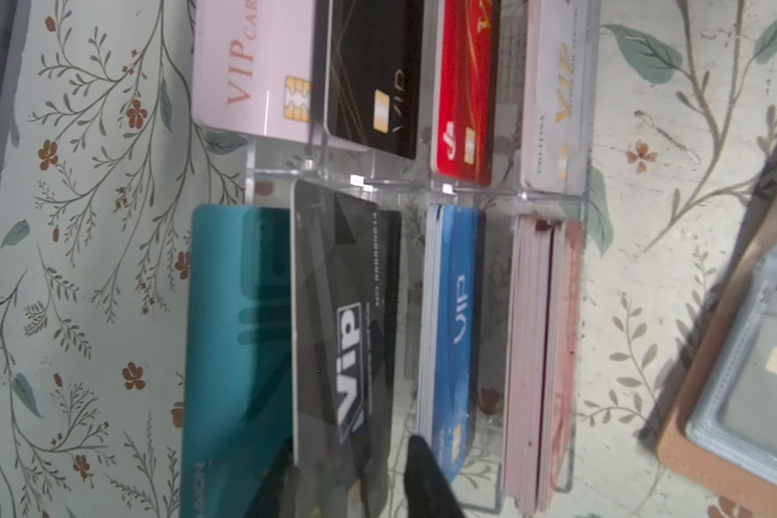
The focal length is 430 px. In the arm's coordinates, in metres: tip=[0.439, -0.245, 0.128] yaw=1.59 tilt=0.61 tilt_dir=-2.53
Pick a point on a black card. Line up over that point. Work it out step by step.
Black card: pixel (347, 323)
Where the gripper would land: (352, 456)
Offset right in the picture: about -0.004 m
Offset up in the picture: about 0.026 m
Picture right, in the arm's axes = (cos(yaw), sin(yaw)) = (cos(1.59), sin(1.59)) = (-0.019, 1.000)
Picture up, in the arm's axes = (-sin(yaw), cos(yaw)) = (-1.000, -0.019)
Move = offset right * picture right + offset up * picture up = -0.004 * (-0.019, 1.000) + 0.026 * (-1.000, -0.019) = (-0.026, -0.004) m
Target = tip + move = (0.439, -0.245) + (-0.026, -0.004) = (0.413, -0.249) m
Length of the move = sqrt((-0.026)^2 + (-0.004)^2) = 0.026 m
Lined up before moving (within 0.02 m)? 0.026 >= 0.02, so no
